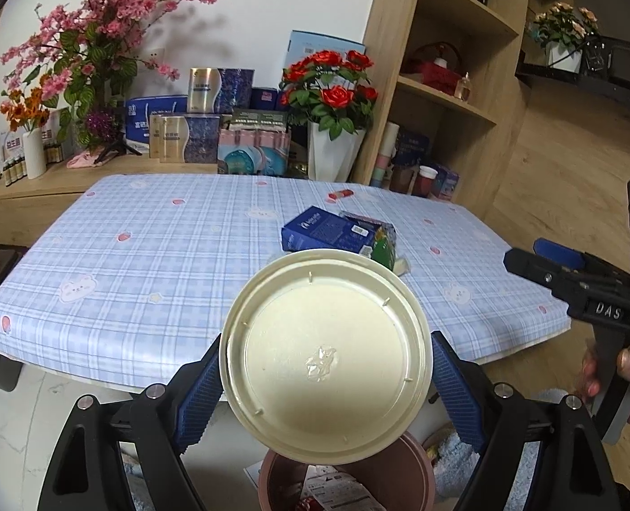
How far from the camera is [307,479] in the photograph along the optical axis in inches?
17.87

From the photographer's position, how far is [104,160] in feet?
2.53

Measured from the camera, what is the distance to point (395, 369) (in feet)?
0.38

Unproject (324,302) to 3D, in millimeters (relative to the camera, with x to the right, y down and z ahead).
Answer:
(4, 22, 128)

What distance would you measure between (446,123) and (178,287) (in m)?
1.16

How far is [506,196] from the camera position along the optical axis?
828mm

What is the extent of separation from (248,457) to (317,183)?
30.12 inches

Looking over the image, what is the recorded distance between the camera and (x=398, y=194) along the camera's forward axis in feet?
2.70

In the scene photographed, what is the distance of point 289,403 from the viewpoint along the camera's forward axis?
0.339 feet

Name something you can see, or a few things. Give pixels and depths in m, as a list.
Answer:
- cream lid (326, 356): 0.116 m
- bin (402, 491): 0.338 m

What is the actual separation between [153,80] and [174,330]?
1056 mm

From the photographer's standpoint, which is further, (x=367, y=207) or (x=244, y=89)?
(x=244, y=89)

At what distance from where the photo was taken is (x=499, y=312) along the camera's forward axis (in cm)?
41.6

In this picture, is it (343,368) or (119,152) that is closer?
(343,368)

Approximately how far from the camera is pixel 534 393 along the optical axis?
615 mm

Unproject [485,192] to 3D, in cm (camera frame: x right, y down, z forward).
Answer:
(63.4, -24.1, 87.1)

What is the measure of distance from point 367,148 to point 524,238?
0.62m

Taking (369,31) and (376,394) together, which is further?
(369,31)
